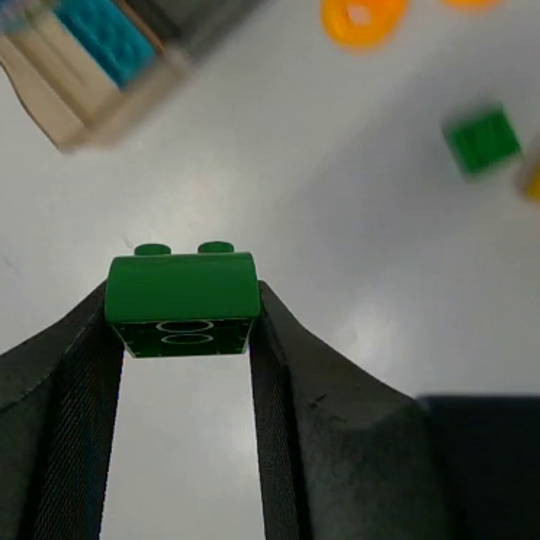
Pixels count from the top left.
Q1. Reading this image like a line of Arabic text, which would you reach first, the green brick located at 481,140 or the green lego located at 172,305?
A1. the green brick

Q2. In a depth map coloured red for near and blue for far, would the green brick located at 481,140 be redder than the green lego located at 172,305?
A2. no

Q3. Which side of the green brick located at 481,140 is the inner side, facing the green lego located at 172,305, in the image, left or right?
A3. left

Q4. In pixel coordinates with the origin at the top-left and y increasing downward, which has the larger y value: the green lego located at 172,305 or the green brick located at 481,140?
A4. the green lego

